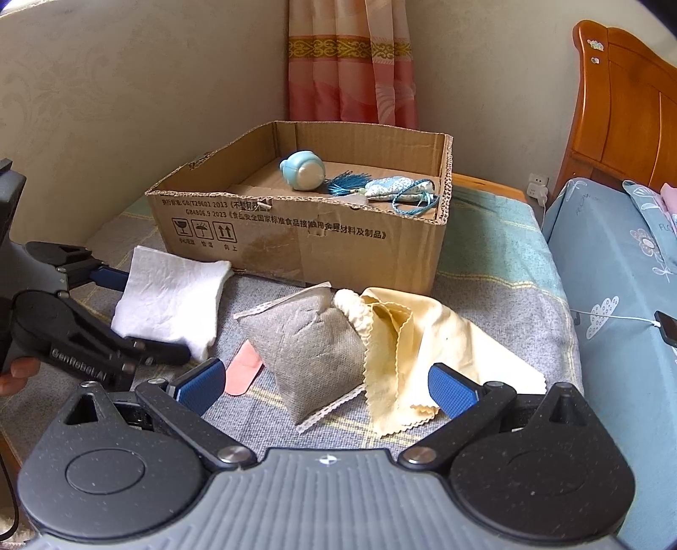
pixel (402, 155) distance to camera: 390 millimetres.
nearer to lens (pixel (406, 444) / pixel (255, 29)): Pixel (406, 444).
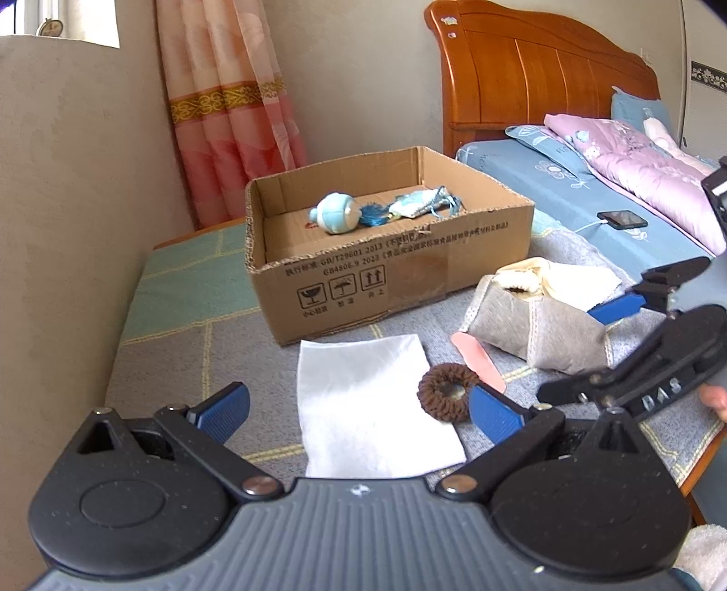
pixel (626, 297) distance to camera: 204 millimetres.
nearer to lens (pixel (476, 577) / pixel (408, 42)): Pixel (476, 577).
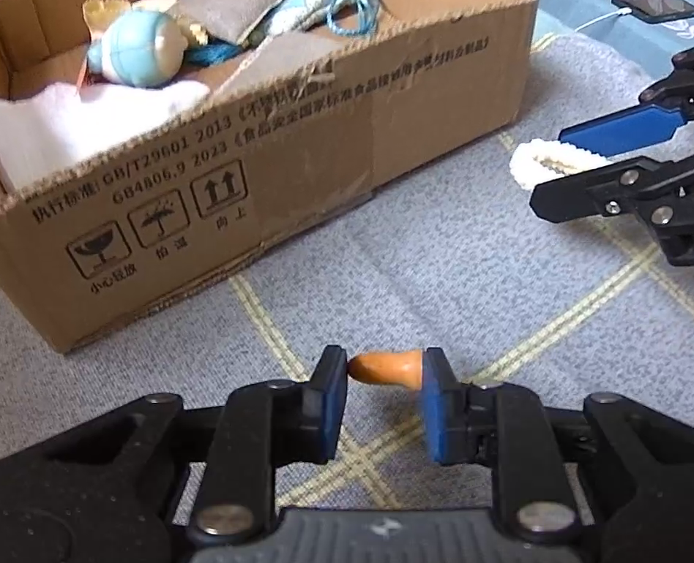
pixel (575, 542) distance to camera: 59 millimetres.
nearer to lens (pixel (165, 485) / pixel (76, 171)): Pixel (165, 485).
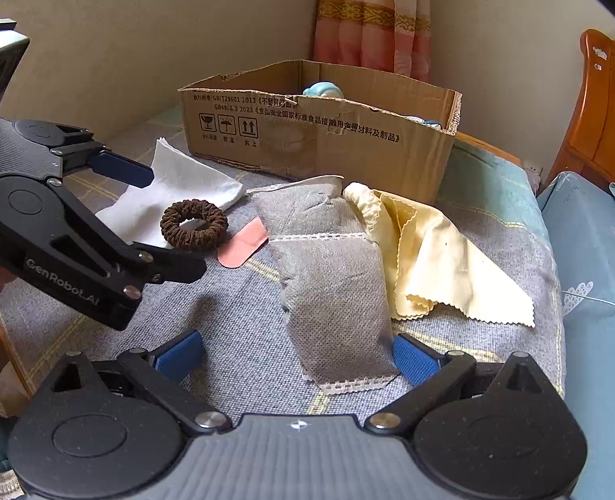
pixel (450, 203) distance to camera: 253 millimetres.
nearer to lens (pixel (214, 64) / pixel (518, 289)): Pixel (518, 289).
